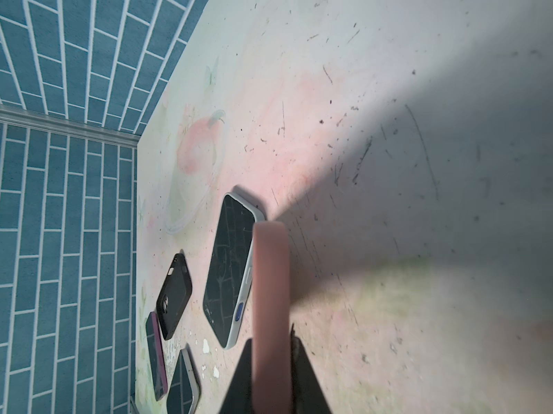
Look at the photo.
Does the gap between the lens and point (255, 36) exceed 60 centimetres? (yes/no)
no

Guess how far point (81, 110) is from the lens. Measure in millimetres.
624 millimetres

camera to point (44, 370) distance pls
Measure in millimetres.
549 millimetres

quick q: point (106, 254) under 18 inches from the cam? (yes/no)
no

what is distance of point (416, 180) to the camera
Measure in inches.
4.9 inches

